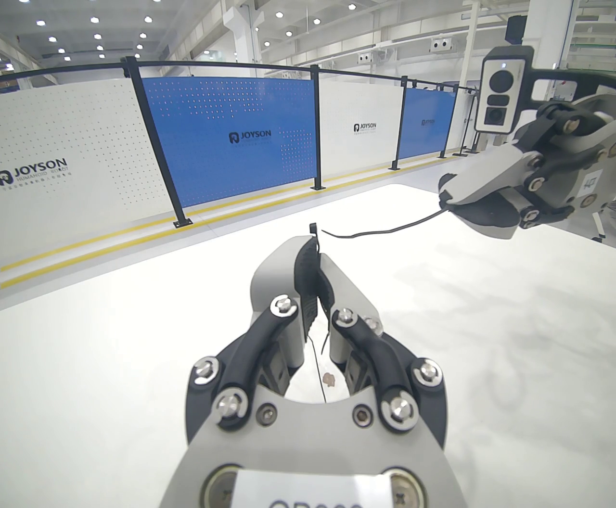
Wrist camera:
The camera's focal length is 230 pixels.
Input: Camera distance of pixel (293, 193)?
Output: Depth: 104 in.
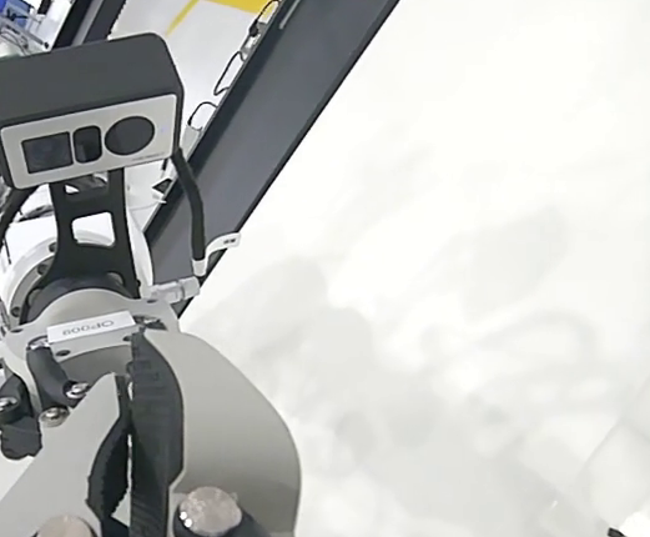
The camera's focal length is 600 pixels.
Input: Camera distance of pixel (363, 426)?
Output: Depth: 14 in.
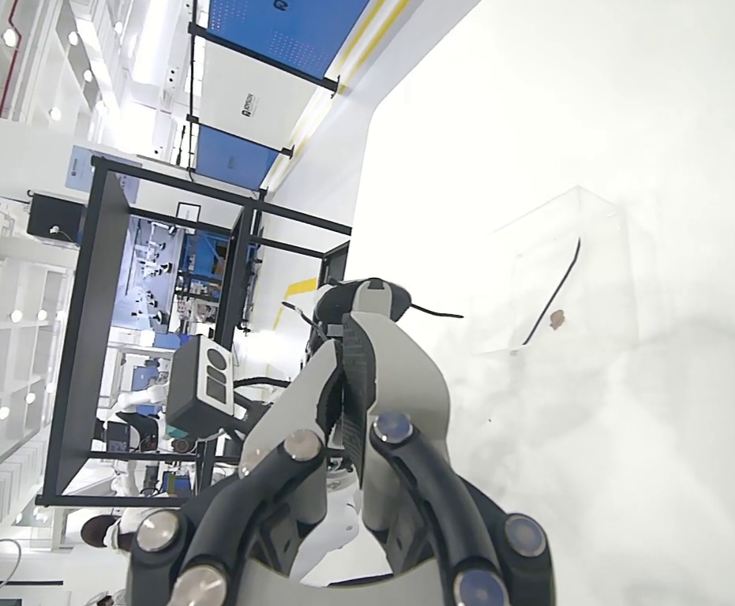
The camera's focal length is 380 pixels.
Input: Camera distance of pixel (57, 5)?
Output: Depth: 136 in.
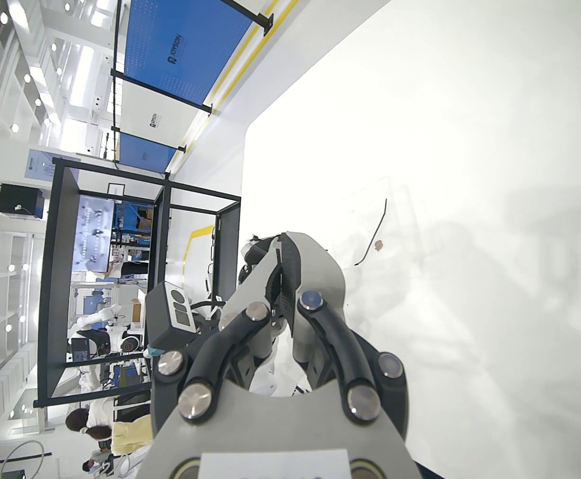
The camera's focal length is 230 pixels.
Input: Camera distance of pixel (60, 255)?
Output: Depth: 27 in.
